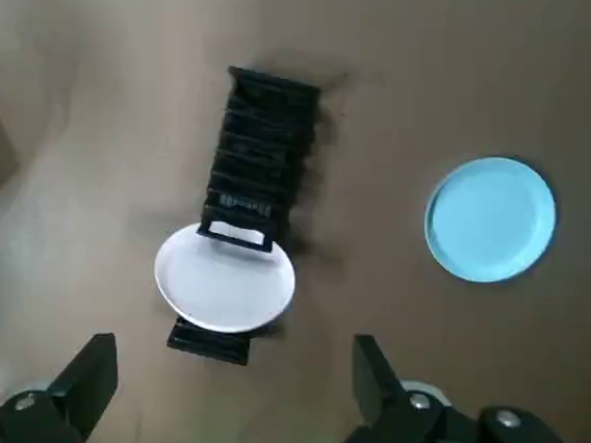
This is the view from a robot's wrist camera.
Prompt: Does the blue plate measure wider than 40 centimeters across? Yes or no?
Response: No.

